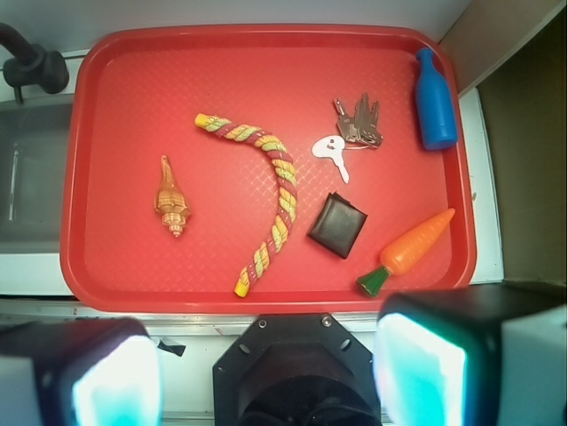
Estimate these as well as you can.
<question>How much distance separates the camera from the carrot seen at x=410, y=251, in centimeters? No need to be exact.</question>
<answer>27 centimeters from the camera.</answer>
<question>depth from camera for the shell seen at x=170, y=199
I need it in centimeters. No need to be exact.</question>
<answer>It's about 27 centimeters away.</answer>
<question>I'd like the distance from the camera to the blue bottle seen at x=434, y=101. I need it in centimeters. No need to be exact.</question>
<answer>Looks like 29 centimeters.</answer>
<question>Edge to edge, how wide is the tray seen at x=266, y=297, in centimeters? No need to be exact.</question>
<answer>Somewhere near 41 centimeters.</answer>
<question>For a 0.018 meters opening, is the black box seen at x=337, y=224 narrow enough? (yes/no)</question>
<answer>no</answer>
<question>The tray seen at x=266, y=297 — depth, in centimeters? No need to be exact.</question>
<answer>Roughly 27 centimeters.</answer>
